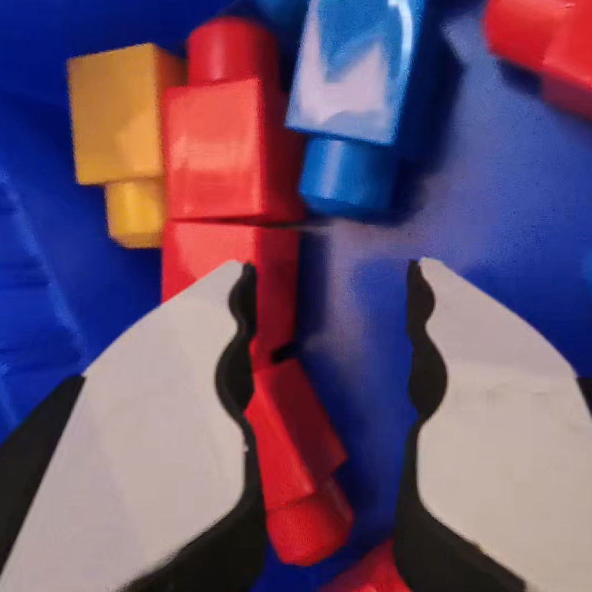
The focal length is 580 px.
> Now determine: the blue block @ (353, 104) or the spot at pixel (460, 444), which is farther from the camera? Answer in a sentence.
Out of the blue block @ (353, 104) and the spot at pixel (460, 444), the one further from the camera is the blue block @ (353, 104).
> how far away is the red block @ (222, 148) from the camera in this shot
Answer in a sentence.
Seen from the camera, the red block @ (222, 148) lies at a depth of 16.7cm.
> Roughly how far is the red block @ (222, 148) from the blue block @ (353, 104) in the actual scene? Answer in a sentence.
distance from the red block @ (222, 148) to the blue block @ (353, 104) is roughly 4.0cm
> Please estimate how far the spot at pixel (204, 444) lies from the spot at pixel (460, 444). Answer in a sentence.
The Euclidean distance from the spot at pixel (204, 444) to the spot at pixel (460, 444) measures 3.6cm.
